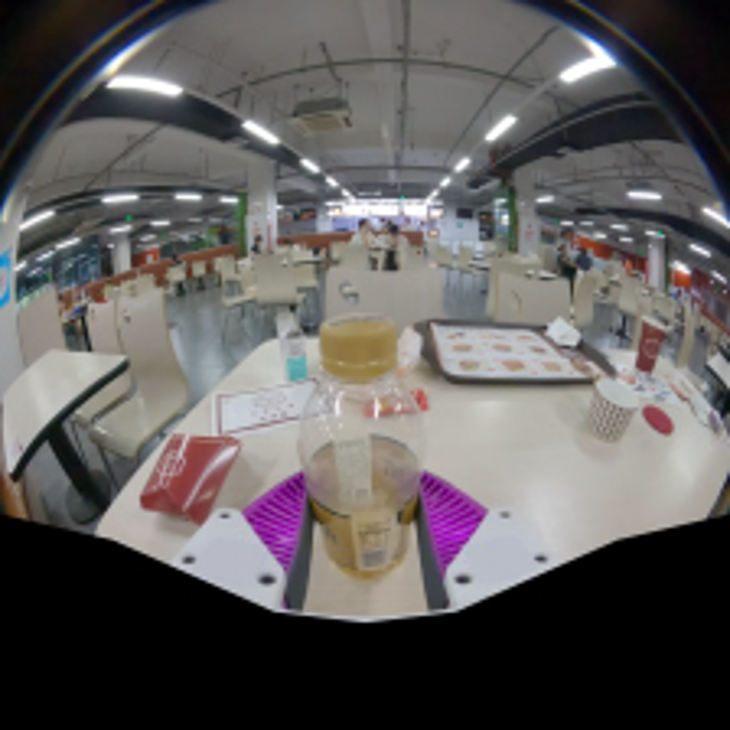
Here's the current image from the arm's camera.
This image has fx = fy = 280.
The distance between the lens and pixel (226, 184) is 5.681 m.
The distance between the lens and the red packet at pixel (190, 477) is 0.213 m.
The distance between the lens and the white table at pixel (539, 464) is 0.259 m.
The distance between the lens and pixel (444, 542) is 0.081 m.
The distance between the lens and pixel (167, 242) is 5.733 m.
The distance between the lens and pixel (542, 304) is 0.786 m.
